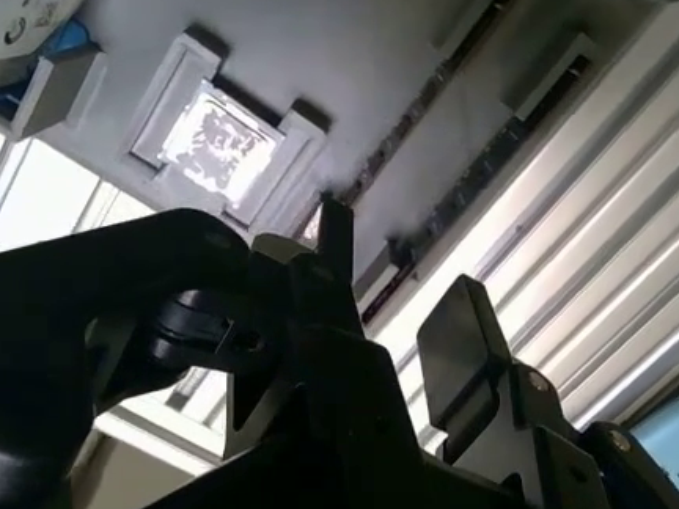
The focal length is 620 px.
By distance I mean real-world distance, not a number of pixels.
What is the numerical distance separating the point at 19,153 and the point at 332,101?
0.135 meters

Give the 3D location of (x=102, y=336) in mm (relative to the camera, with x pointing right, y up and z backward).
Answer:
(-32, -11, -85)

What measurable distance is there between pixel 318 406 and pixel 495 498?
27 mm

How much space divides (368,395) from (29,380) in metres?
0.042

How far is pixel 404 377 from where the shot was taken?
312 mm

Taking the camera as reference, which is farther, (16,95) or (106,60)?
(106,60)

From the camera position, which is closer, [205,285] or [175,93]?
[205,285]

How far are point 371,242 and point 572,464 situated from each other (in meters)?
0.185

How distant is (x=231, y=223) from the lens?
260 mm

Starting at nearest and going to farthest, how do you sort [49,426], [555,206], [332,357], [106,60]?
[49,426] < [332,357] < [106,60] < [555,206]

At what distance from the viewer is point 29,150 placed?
0.269 metres

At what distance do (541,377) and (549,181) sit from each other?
0.537 ft

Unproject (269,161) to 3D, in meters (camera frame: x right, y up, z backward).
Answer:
(-0.027, 0.037, -0.250)

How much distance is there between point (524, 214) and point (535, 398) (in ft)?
0.566

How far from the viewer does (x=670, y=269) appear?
280mm

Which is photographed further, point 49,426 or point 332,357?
point 332,357

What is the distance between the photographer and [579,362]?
0.303m

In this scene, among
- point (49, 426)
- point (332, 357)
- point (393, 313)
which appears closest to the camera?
point (49, 426)

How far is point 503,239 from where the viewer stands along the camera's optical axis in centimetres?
27.8

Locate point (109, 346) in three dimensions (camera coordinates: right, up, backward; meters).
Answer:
(-0.032, -0.013, -0.087)

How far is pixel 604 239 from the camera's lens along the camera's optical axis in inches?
10.85

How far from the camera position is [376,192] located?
0.261 metres

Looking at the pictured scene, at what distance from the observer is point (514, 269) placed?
11.16 inches
